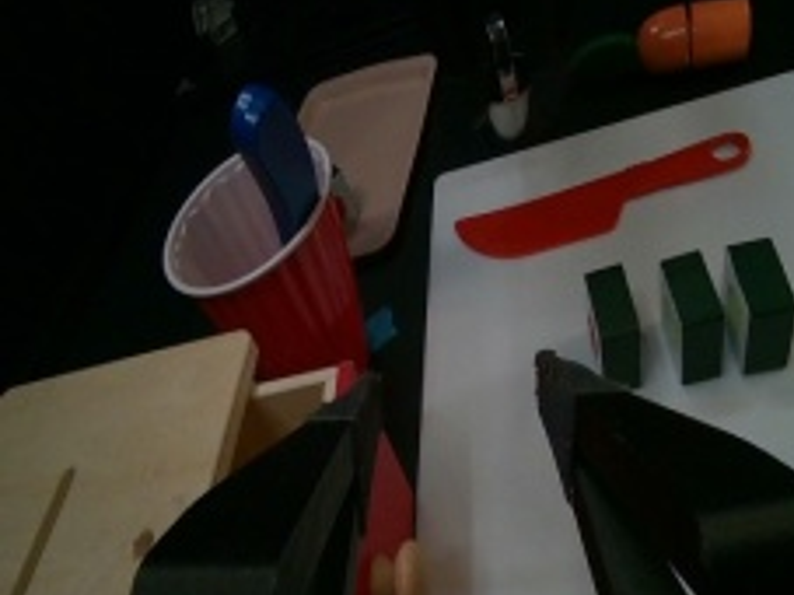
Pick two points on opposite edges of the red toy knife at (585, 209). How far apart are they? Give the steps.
Actual size: about 17.8 cm
Endpoints: (469, 248), (751, 154)
Apparent size = sqrt((751 - 469)^2 + (248 - 154)^2) = 297 px
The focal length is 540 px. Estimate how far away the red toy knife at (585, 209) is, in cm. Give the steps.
Depth = focal length * actual size / apparent size = 540 * 17.8 / 297 = 32.4 cm
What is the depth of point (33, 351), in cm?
45.4
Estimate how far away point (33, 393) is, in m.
0.256
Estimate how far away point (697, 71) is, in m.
0.387
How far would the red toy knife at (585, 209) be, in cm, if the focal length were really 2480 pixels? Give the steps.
Depth = focal length * actual size / apparent size = 2480 * 17.8 / 297 = 148.6 cm
